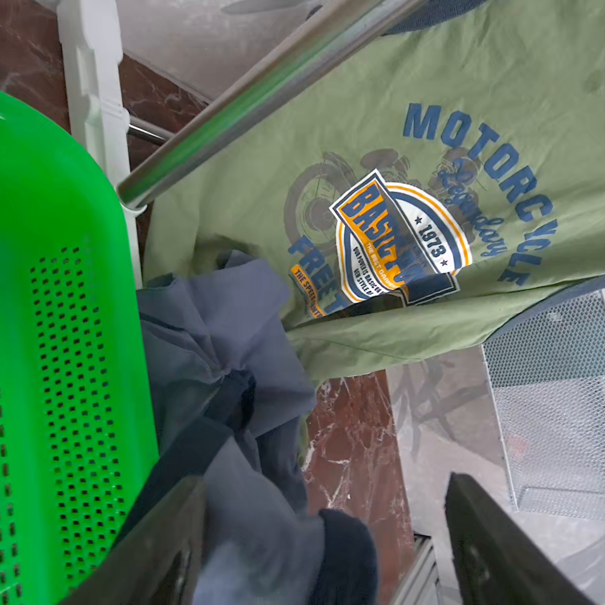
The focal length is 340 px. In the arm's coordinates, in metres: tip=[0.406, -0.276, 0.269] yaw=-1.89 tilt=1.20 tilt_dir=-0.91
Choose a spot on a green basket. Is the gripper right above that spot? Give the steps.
Green basket: at (0, 442)
Spot straight below the gripper: (20, 475)
Error right in the image ≈ -0.016 m
Error up in the image ≈ 0.019 m
Image right, in the arm's axes = (cos(yaw), sin(yaw)) = (cos(-1.89), sin(-1.89)) = (-0.314, -0.949)
Image up, in the arm's axes = (-sin(yaw), cos(yaw)) = (0.949, -0.314)
Move = error right · image right + error up · image up = -0.016 · (-0.314, -0.949) + 0.019 · (0.949, -0.314) = (0.023, 0.009) m
Target = tip + move = (0.406, -0.276) + (0.023, 0.009) = (0.429, -0.267) m
Distance to move = √(0.023² + 0.009²) = 0.025 m
Lined up (within 0.02 m)? 0.025 ≥ 0.02, so no
